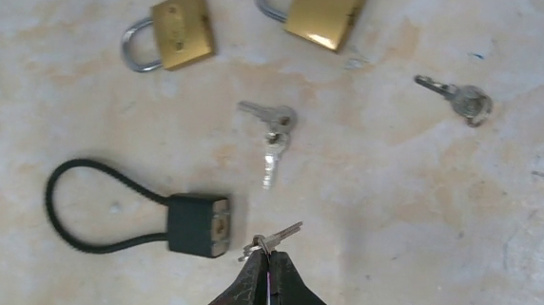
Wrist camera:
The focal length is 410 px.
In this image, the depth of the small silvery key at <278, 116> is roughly 8.7 in.
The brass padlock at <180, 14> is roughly 1.5 in across.
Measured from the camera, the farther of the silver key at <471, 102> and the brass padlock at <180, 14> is the brass padlock.
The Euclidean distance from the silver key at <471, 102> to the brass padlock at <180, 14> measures 6.2 in.
